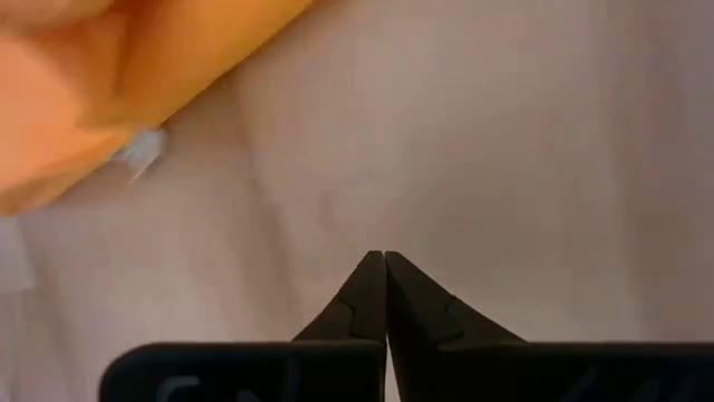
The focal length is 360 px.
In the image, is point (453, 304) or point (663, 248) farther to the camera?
point (663, 248)

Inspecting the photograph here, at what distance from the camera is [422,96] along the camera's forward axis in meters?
0.115

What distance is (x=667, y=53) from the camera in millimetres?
95

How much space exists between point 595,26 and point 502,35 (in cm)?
2.4

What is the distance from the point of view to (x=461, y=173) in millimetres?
114

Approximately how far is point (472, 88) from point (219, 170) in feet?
0.313

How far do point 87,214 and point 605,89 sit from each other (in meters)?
0.204

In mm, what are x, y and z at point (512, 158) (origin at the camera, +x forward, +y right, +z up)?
(109, 49, 14)

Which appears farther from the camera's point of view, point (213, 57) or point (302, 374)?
point (213, 57)

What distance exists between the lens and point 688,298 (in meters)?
0.101

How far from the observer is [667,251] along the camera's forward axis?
10.1 centimetres

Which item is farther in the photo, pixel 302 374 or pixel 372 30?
pixel 372 30

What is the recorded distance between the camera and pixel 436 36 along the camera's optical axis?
0.364ft

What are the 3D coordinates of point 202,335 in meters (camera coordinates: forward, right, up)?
(0.152, -0.063, -0.056)

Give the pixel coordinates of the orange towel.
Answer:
(100, 77)

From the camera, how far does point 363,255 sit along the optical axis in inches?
5.01

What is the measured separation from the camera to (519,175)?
0.360ft

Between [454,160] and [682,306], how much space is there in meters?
0.076
